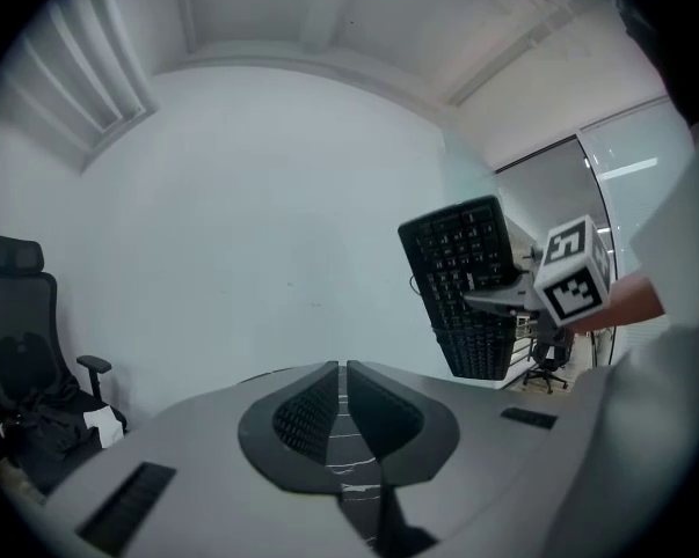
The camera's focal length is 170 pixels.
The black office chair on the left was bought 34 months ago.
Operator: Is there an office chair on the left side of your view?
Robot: Yes, there is a black office chair on the left.
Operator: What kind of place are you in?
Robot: An indoor office with white walls
Operator: Which is further into the scene, point [435, 271] or point [441, 366]?
Robot: Point [441, 366].
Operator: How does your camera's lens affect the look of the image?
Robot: Wide fisheye distortion with dark corners
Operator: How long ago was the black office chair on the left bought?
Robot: 34 months ago
Operator: Which one is more distant from the lens: the keyboard seen at [465, 287] or point [380, 170]?
Robot: Point [380, 170].
Operator: Kindly provide the distance between the keyboard seen at [465, 287] and point [407, 349]. (in cm)
Robot: 73.3cm.
